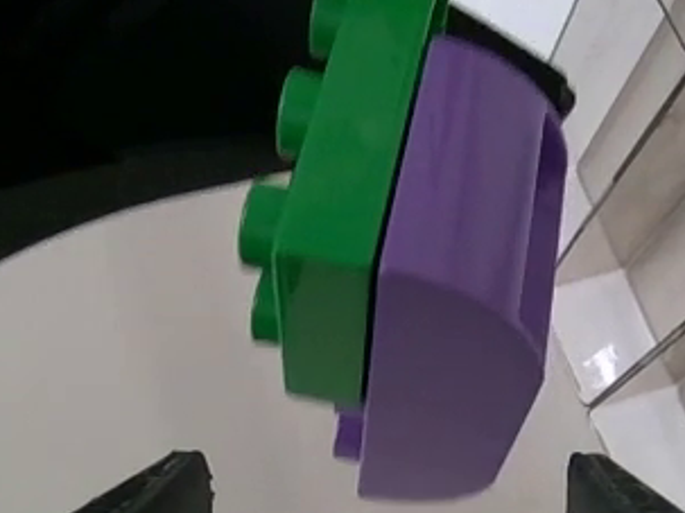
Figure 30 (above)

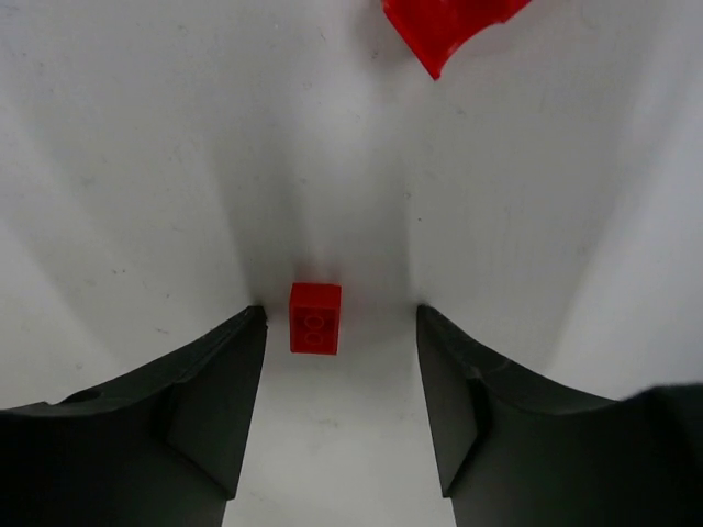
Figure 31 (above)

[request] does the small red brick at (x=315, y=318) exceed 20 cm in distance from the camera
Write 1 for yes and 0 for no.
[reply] 0
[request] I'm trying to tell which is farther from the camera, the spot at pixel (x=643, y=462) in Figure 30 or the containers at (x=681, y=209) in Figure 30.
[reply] the spot at pixel (x=643, y=462) in Figure 30
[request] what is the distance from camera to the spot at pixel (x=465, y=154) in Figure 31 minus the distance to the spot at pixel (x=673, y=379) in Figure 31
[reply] about -6.2 cm
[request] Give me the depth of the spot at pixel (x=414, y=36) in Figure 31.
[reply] about 7.6 cm
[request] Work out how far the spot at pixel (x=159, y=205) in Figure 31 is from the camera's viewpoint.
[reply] about 12.0 cm
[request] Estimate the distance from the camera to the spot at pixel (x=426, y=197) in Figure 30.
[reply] about 8.7 cm
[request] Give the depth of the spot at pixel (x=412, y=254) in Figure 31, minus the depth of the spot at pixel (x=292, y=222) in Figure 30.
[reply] 4.4 cm
